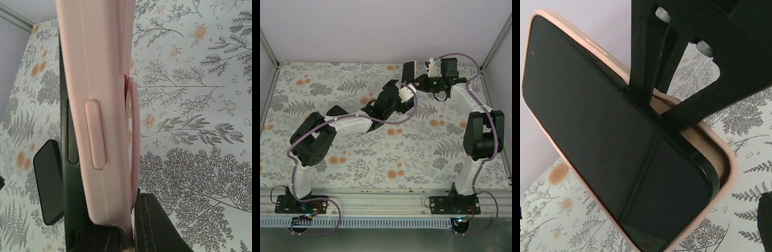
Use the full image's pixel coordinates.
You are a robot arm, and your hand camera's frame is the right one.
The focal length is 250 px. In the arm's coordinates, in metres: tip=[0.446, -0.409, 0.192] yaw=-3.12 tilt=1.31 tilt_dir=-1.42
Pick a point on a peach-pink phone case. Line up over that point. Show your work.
Peach-pink phone case: pixel (729, 169)
Where the gripper would land: (672, 243)
Error right in the picture ~ 0.035 m
Error up in the picture ~ 0.019 m
Picture right, in the arm's axes = (cos(yaw), sin(yaw)) = (cos(-3.12), sin(-3.12)) = (-1.000, -0.022)
Picture up, in the arm's axes = (-sin(yaw), cos(yaw)) = (0.022, -1.000)
Move = error right * picture right + error up * picture up = 0.035 * (-1.000, -0.022) + 0.019 * (0.022, -1.000) = (-0.035, -0.020) m
Target = tip + move = (0.446, -0.409) + (-0.035, -0.020) = (0.411, -0.429) m
Length of the move = sqrt((-0.035)**2 + (-0.020)**2) = 0.040 m
Lined up before moving (within 0.02 m)? 0.040 >= 0.02, so no
